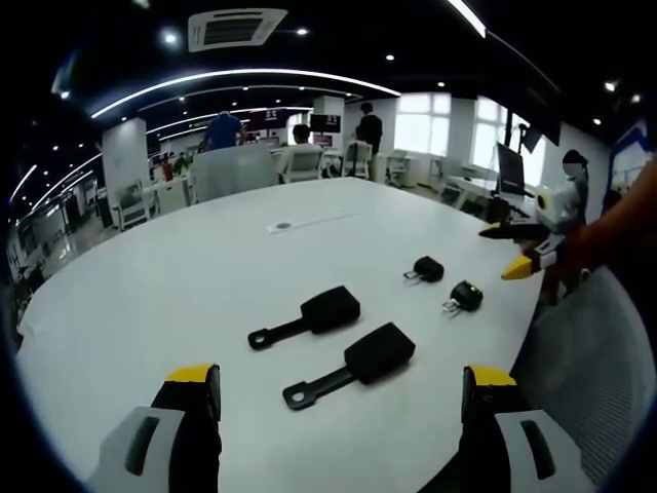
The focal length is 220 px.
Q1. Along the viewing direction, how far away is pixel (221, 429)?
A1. Roughly 6.0 in from the viewpoint.

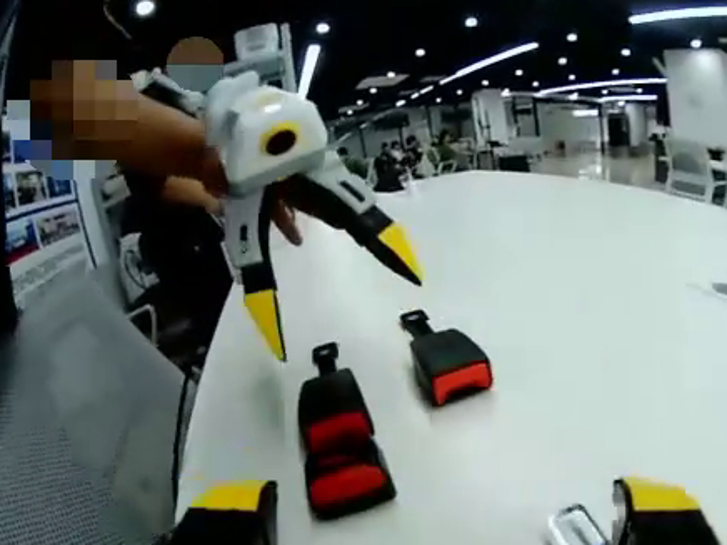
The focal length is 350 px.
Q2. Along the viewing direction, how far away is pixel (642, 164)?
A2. Roughly 155.2 in from the viewpoint.

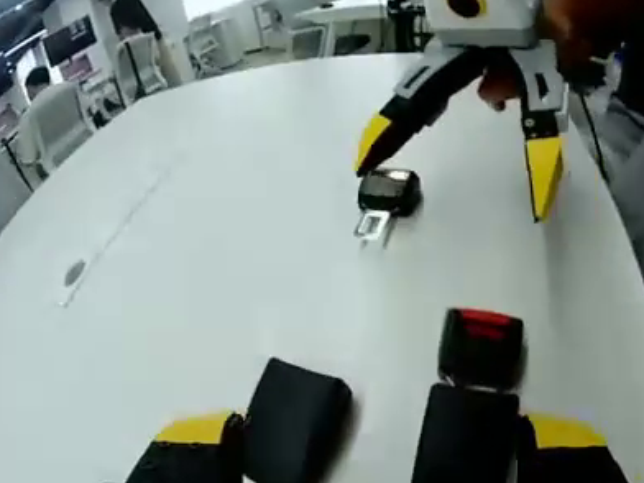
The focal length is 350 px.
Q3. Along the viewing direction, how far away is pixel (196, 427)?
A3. Roughly 3.6 in from the viewpoint.

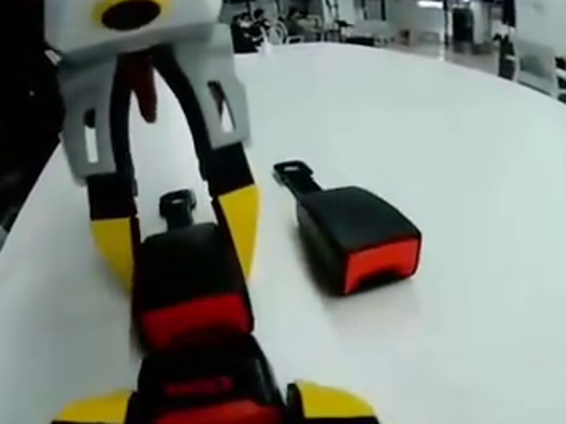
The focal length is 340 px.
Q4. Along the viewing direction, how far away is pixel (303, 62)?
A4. Roughly 36.9 in from the viewpoint.

